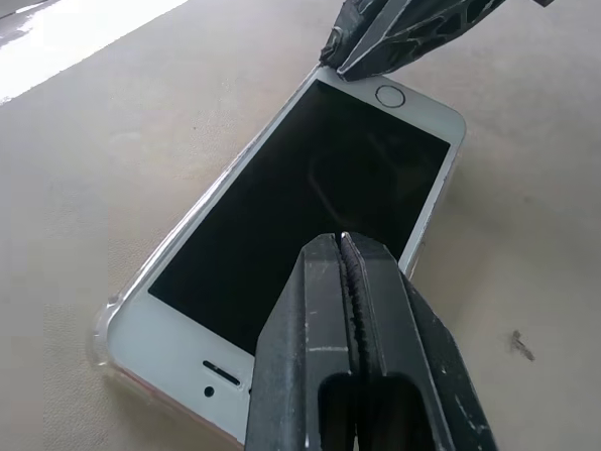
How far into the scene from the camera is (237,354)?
95 millimetres

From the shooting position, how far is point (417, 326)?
0.062 m

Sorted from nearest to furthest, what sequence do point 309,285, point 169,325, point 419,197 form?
1. point 309,285
2. point 169,325
3. point 419,197

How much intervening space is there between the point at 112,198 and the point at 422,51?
10.3 centimetres

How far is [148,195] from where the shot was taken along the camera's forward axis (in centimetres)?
10.9

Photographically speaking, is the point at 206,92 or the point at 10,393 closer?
the point at 10,393

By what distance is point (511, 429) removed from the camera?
92mm

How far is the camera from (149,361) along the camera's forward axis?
9.1cm

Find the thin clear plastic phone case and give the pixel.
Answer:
(105, 334)

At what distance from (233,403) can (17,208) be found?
7.4 centimetres

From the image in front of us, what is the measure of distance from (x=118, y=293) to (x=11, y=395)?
0.028m

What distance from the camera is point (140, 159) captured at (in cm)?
11.5

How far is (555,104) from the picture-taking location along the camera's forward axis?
162mm

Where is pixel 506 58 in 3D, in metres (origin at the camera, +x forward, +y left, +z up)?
(0.172, -0.090, 0.074)

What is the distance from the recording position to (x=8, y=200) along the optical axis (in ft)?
0.334

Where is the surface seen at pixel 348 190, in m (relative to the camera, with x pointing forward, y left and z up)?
(0.124, -0.015, 0.011)

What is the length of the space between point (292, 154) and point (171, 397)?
76 millimetres

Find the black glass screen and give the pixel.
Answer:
(311, 198)

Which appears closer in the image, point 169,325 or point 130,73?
point 169,325
